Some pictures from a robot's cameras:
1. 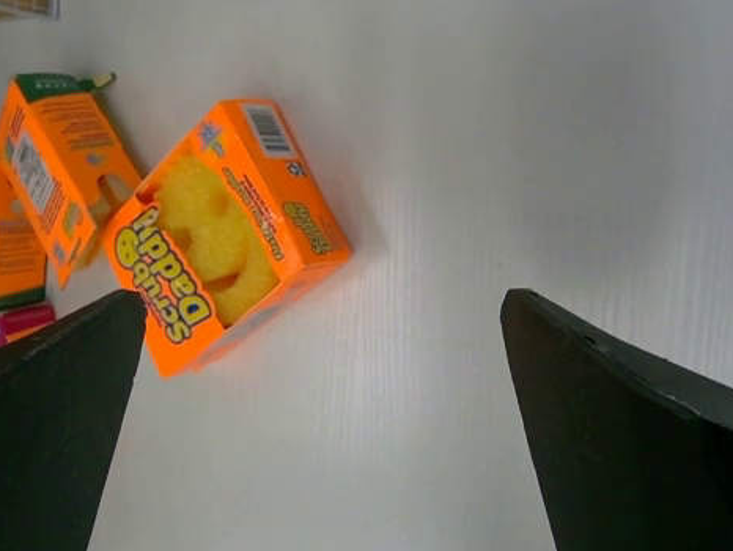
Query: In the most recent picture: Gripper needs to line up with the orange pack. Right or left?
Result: left
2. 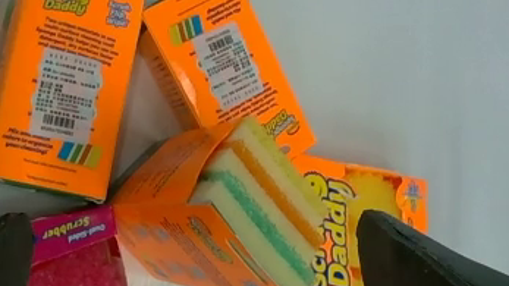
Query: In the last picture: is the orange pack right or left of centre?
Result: left
